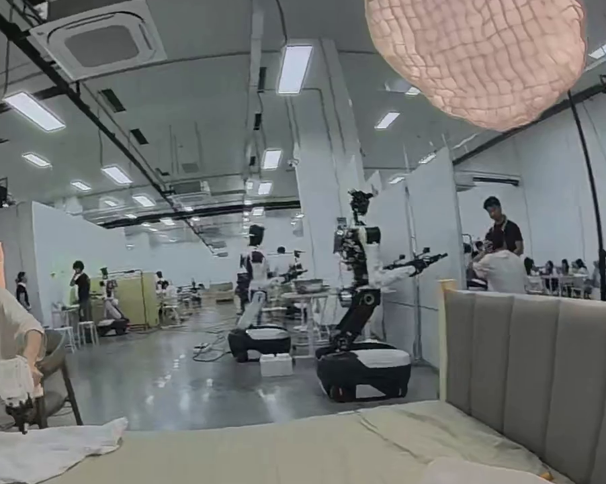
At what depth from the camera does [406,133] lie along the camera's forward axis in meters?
8.339

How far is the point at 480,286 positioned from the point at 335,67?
4861 mm

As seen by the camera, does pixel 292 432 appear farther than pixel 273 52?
No

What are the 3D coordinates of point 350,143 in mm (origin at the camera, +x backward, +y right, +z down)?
(-6515, 851, -1663)

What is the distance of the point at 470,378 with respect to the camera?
1.024 metres

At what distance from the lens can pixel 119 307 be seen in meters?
6.597

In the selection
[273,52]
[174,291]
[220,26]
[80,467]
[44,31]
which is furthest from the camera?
[174,291]

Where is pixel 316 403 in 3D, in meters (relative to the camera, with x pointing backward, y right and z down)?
(-2.623, 0.135, 1.150)

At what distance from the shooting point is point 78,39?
2.801m

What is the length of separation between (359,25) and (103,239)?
6388mm

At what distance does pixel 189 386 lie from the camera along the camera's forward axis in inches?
128.28

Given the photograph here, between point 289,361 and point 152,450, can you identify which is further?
point 289,361

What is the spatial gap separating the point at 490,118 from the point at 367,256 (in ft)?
5.287

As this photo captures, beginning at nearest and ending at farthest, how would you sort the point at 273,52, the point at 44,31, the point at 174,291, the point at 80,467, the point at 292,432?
the point at 80,467, the point at 292,432, the point at 44,31, the point at 273,52, the point at 174,291

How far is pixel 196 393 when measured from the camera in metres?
3.055

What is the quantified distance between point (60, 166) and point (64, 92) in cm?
362.8

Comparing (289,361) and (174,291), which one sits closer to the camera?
(289,361)

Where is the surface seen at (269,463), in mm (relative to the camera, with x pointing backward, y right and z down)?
(-787, -55, 510)

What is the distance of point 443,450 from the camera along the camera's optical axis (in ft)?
2.645

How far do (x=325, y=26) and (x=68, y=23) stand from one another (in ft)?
14.864

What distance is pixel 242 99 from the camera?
7.386 meters

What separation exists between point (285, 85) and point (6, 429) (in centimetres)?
496.2

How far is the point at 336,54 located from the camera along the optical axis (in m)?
6.617
